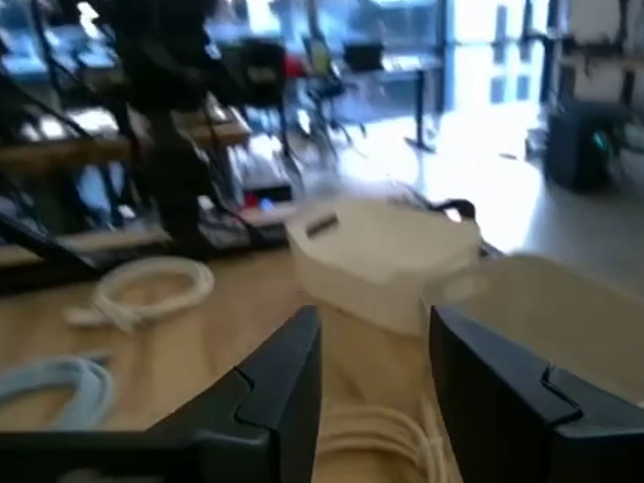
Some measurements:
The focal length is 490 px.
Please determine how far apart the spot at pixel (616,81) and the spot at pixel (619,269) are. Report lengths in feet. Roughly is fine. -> approx. 5ft
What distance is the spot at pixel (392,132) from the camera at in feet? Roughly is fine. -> approx. 13ft
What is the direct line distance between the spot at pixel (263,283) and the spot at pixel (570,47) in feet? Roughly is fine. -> approx. 11ft
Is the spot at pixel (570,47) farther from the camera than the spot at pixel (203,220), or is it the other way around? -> the spot at pixel (570,47)
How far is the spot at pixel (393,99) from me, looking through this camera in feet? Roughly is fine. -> approx. 12ft
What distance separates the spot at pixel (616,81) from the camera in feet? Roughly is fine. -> approx. 10ft
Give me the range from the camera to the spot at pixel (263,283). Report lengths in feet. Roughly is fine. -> approx. 2ft
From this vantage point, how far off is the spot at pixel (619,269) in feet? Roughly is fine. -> approx. 7ft
